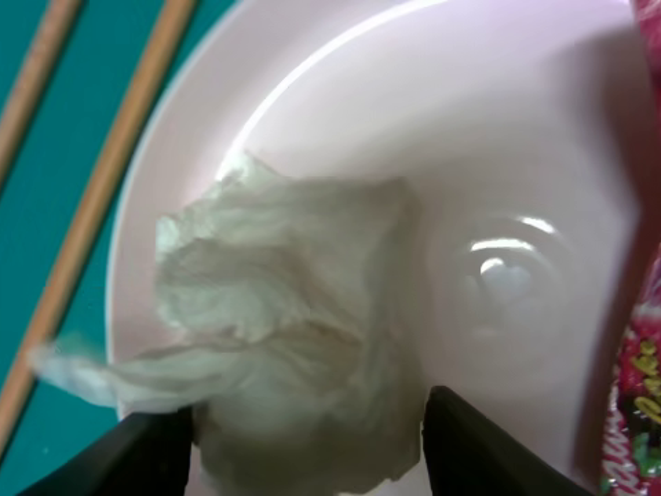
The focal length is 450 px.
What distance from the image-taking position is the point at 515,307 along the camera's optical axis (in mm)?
107

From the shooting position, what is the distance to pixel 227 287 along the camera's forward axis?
9.8cm

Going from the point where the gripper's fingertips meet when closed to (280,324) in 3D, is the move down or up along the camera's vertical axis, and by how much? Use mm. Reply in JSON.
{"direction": "up", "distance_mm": 19}

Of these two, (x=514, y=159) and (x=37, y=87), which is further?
(x=37, y=87)

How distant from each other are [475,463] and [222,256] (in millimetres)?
66

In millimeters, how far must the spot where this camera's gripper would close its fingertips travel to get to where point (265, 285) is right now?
28

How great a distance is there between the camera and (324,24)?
0.349 ft

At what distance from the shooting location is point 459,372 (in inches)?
4.30

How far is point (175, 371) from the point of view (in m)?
0.091

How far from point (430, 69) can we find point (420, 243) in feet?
0.137

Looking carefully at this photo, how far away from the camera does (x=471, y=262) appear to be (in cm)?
10.9

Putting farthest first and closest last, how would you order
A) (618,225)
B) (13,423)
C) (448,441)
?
(13,423)
(618,225)
(448,441)

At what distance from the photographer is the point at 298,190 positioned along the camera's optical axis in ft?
0.369

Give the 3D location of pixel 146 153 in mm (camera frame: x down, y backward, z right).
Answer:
(-23, -107, -45)

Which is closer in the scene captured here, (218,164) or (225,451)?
(225,451)

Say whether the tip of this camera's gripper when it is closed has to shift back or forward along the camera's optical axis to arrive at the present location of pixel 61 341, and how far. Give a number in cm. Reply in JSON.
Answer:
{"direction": "forward", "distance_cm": 3.9}

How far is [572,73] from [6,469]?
0.196 metres

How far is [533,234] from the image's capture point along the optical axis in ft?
0.348

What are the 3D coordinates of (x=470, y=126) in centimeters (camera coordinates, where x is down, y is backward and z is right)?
(-2.9, -10.8, 3.3)

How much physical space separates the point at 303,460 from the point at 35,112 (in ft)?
0.437

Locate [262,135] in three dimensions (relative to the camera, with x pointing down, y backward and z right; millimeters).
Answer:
(-28, -112, -17)

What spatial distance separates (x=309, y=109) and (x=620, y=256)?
79 mm

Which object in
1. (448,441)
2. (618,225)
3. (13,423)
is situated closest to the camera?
(448,441)

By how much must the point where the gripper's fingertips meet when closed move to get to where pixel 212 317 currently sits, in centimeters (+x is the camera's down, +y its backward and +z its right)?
(-1.9, -0.2, -2.0)

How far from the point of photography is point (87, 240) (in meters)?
0.131

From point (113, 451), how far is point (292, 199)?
6.7cm
